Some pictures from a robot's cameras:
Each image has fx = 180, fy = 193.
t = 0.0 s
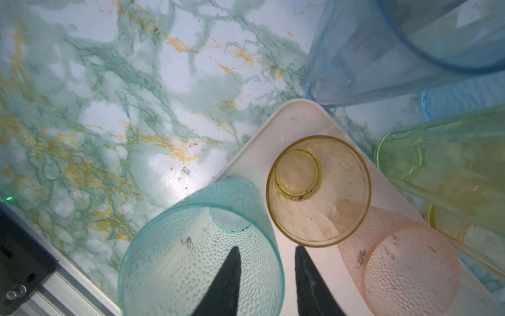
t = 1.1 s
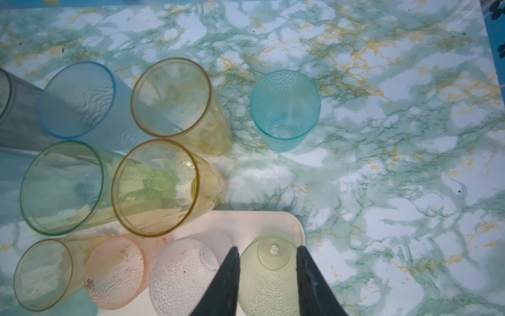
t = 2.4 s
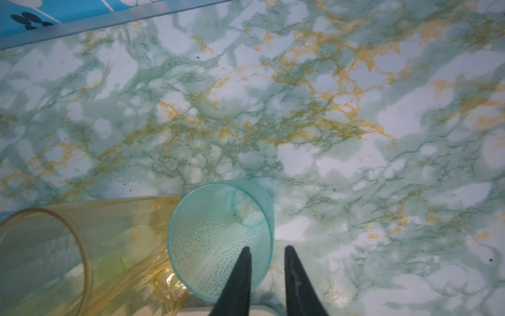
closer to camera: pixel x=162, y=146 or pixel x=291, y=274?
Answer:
pixel x=291, y=274
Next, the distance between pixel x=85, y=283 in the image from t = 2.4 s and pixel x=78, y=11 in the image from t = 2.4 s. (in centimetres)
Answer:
39.7
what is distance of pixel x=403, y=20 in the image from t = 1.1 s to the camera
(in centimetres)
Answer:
31.1
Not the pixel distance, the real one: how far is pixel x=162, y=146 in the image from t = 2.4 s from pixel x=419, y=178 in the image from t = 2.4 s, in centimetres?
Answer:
34.3
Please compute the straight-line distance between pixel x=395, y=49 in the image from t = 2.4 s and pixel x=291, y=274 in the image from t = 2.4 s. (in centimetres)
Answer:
27.6
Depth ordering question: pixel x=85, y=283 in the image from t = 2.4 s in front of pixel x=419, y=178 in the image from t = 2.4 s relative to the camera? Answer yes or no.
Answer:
yes
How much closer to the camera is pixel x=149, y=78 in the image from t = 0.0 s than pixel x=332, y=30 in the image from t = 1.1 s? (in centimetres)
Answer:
12.7
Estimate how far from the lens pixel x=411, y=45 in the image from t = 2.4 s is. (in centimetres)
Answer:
20.5
